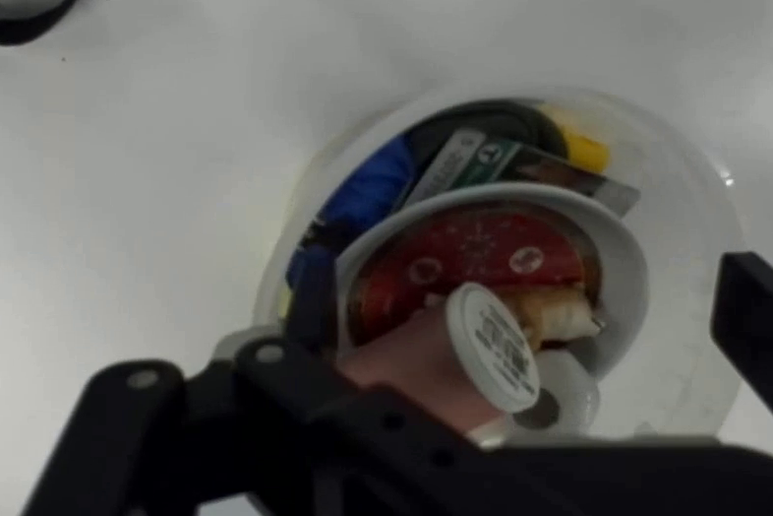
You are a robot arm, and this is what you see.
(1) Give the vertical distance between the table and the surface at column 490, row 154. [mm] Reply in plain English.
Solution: Measured up from the table, the surface at column 490, row 154 is at 17 mm.
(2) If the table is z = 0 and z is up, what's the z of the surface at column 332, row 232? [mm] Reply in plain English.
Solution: The surface at column 332, row 232 is 15 mm above the table.
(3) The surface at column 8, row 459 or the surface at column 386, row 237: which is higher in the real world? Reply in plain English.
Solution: The one that's higher is the surface at column 386, row 237.
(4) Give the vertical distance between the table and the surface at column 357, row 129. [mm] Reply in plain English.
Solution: Relative to the table, the height of the surface at column 357, row 129 is 0 mm.
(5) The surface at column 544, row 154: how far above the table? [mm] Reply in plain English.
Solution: Relative to the table, the height of the surface at column 544, row 154 is 19 mm.
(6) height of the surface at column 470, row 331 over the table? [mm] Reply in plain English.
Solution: Relative to the table, the height of the surface at column 470, row 331 is 57 mm.
